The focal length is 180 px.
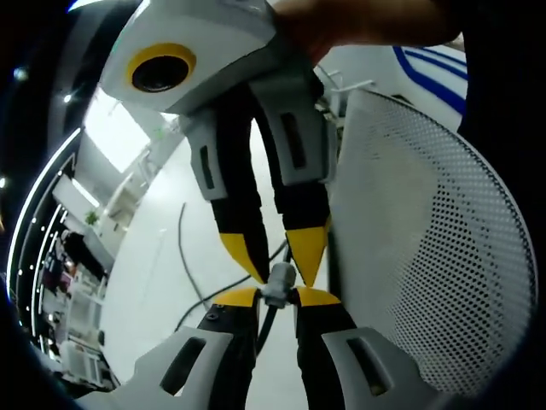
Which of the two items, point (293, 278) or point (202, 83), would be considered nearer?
point (202, 83)

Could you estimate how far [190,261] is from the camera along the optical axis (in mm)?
427

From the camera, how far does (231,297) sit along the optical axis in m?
0.087

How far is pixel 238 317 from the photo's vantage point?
0.070 meters

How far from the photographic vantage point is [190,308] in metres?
0.335

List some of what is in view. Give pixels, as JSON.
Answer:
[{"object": "small grey cable gland", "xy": [277, 283]}]

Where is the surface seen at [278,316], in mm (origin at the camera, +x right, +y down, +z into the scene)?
(5, 179, 257)

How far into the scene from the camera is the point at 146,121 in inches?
84.14

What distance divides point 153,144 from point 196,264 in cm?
302.2

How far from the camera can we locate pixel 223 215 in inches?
4.28

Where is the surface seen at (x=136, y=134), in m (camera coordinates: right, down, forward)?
(-2.456, -1.273, 2.316)

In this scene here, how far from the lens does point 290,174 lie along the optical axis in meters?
0.081

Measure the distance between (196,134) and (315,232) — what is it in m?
0.090

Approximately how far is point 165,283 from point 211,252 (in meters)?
0.195

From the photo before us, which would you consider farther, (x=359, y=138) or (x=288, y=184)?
(x=359, y=138)

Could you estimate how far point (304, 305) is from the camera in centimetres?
8.2

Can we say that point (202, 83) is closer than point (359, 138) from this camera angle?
Yes

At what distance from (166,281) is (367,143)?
56.3 centimetres
